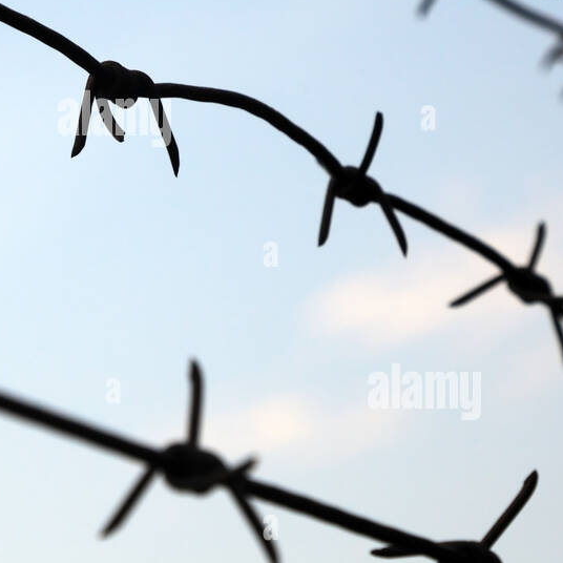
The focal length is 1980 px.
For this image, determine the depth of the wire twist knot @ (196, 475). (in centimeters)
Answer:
35.9 cm
